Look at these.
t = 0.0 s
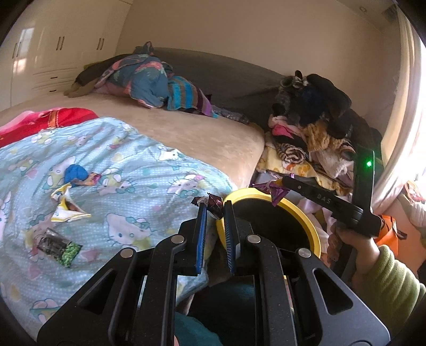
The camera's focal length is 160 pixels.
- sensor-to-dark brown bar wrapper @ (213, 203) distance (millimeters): 122
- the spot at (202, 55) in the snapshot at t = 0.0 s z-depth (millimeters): 1600
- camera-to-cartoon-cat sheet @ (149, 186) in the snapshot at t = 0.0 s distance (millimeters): 366
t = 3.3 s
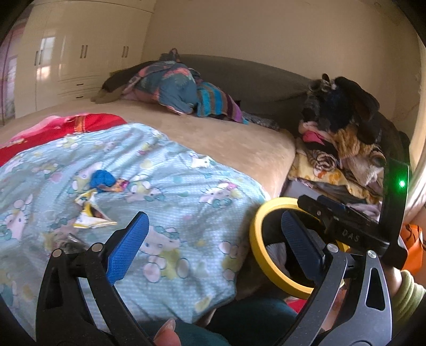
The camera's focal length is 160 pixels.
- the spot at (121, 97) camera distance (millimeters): 1357
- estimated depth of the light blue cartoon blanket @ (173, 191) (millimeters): 375
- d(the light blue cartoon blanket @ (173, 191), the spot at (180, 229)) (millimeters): 108
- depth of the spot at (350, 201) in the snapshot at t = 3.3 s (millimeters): 810
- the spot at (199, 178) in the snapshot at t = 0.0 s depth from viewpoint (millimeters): 438
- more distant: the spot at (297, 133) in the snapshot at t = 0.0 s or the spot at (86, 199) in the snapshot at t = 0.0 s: spot at (297, 133) in the snapshot at t = 0.0 s
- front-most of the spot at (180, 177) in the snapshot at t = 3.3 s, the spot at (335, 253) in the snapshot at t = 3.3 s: spot at (335, 253) in the snapshot at t = 3.3 s
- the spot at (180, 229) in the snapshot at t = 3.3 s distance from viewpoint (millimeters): 292
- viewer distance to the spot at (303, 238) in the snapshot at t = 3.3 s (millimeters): 81
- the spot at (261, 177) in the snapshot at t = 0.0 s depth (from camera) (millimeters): 1085
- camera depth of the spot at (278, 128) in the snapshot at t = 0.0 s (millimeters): 1088
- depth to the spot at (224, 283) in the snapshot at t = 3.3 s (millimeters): 219
